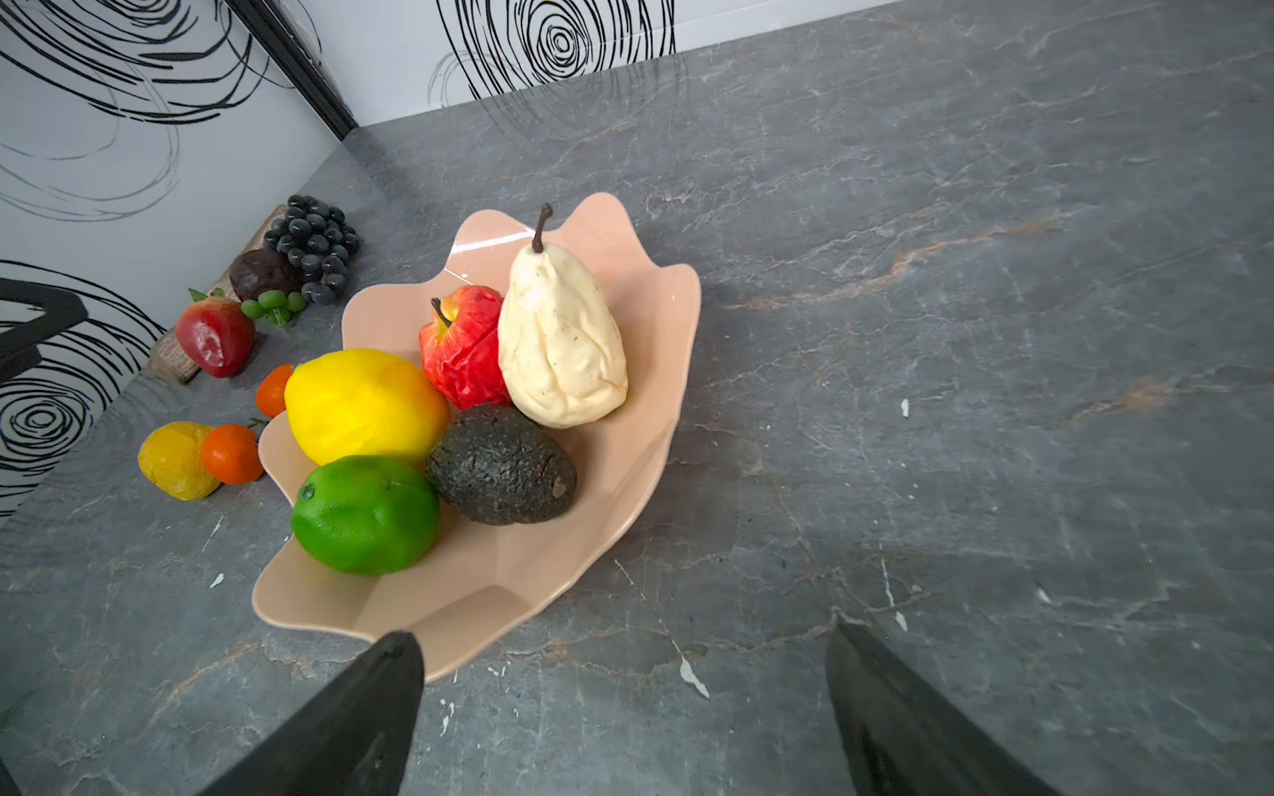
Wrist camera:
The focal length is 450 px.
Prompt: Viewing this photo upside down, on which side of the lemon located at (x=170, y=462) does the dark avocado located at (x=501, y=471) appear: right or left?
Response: left

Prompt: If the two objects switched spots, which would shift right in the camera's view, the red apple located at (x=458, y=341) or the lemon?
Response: the lemon

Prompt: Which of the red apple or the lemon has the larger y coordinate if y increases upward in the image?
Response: the red apple

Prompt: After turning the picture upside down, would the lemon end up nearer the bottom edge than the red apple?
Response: no

